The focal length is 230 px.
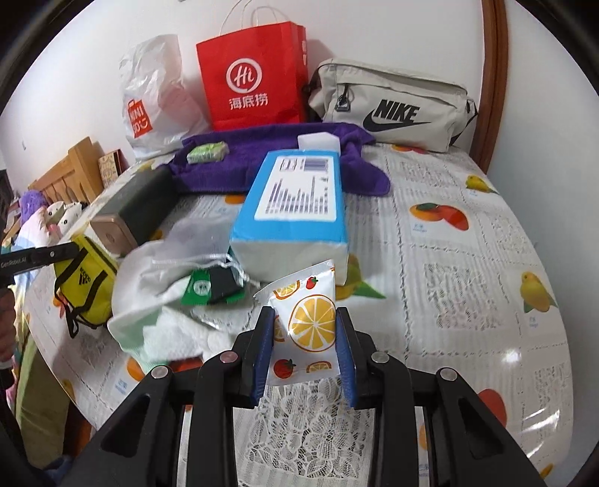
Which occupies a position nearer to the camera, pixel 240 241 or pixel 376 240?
pixel 240 241

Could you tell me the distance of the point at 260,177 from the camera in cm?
22.1

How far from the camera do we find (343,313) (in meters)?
0.111

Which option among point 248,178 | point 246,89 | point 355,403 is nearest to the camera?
point 355,403

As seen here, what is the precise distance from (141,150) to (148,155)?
0.127 ft

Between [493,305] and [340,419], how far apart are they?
17.6 cm

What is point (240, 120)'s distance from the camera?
1.514ft

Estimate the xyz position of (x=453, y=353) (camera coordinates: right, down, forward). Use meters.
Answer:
(0.118, 0.078, 0.144)

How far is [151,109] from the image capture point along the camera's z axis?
36.6 centimetres

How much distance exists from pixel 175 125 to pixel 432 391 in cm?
62.2

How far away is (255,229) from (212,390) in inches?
5.02

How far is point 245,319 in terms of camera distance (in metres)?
0.177

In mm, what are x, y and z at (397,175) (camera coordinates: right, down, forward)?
(147, -126, 331)

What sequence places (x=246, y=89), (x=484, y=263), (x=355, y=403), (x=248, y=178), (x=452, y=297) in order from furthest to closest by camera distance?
1. (x=246, y=89)
2. (x=248, y=178)
3. (x=484, y=263)
4. (x=452, y=297)
5. (x=355, y=403)

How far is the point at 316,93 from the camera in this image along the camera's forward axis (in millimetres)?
422

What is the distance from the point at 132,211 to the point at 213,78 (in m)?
0.388

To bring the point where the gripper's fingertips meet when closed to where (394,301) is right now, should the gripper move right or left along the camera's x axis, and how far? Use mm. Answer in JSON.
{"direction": "right", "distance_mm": 75}

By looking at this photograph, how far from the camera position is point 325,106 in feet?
1.387

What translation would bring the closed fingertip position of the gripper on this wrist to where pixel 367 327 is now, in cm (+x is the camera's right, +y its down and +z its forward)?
(4.8, 2.0, 3.9)

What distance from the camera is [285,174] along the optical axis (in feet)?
0.718

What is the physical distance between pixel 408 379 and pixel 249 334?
2.62 inches

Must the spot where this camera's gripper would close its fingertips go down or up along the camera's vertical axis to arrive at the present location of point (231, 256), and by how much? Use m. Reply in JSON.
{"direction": "up", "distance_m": 0.035}

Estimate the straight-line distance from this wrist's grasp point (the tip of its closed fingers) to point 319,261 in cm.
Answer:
5.6

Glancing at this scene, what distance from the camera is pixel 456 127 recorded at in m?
0.374

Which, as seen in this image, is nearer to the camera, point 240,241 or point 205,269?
point 240,241

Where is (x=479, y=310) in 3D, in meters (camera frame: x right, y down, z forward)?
(0.163, 0.052, 0.164)

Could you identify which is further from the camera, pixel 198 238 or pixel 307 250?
pixel 198 238
